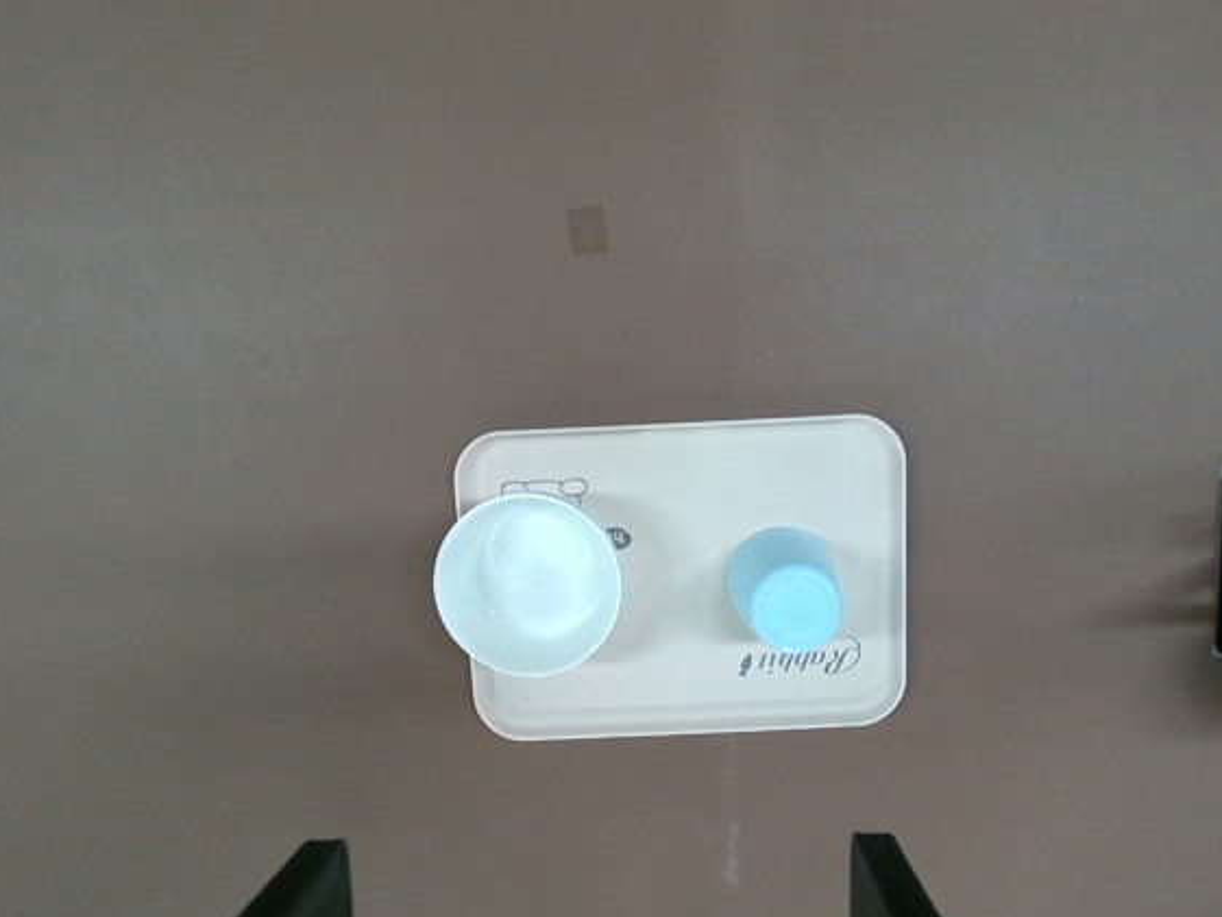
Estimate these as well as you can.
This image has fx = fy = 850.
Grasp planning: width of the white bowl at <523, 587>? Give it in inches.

Close to 4.7 inches.

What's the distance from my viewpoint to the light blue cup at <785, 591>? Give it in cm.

Looks like 50.3 centimetres.

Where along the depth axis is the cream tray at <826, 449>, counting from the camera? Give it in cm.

The camera is 57.3 centimetres from the cream tray at <826, 449>.

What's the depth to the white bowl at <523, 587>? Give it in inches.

Its depth is about 22.7 inches.

